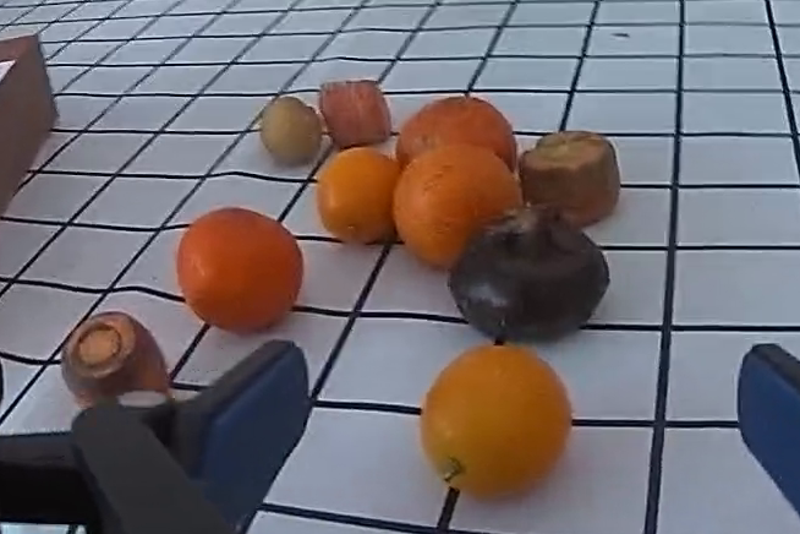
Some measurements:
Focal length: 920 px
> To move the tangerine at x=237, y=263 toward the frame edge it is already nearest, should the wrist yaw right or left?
right
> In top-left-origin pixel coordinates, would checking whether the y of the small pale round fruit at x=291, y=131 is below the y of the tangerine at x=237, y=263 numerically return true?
yes
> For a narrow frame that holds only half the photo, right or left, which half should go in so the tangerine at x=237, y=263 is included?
left
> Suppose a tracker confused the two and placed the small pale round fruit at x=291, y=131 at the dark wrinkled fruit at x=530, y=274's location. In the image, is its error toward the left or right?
right
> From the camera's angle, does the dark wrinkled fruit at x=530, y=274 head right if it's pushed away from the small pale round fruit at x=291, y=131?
yes
